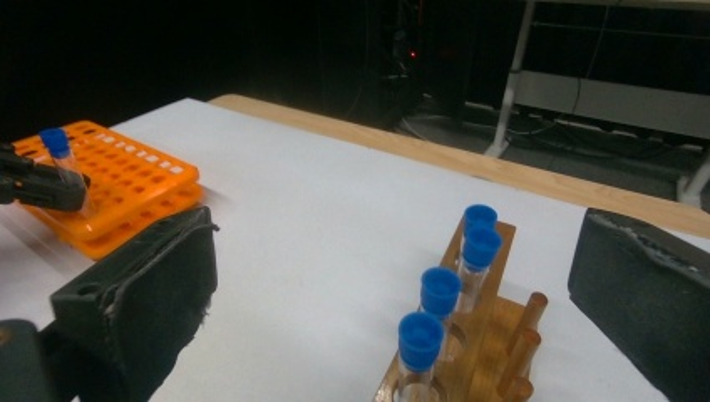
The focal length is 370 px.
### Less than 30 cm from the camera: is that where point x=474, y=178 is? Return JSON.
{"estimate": false}

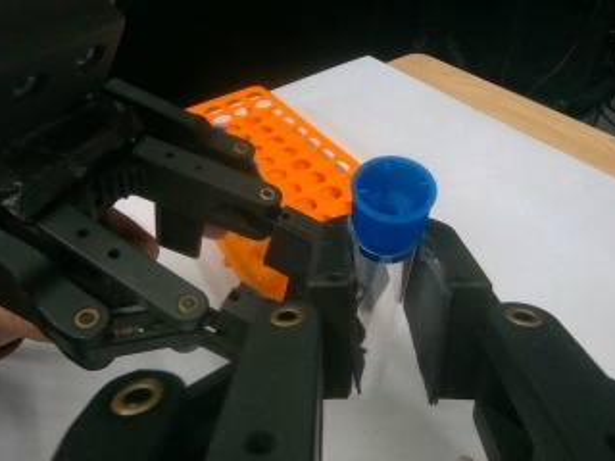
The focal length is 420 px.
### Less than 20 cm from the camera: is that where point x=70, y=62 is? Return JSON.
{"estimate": true}

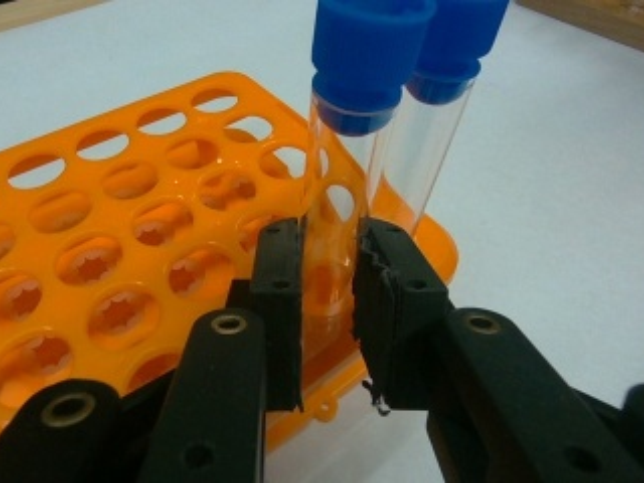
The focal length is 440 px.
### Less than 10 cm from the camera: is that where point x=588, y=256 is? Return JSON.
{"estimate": false}

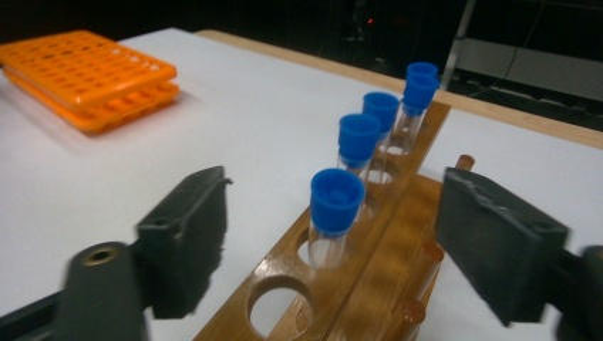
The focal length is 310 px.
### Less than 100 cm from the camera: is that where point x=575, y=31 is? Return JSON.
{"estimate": false}

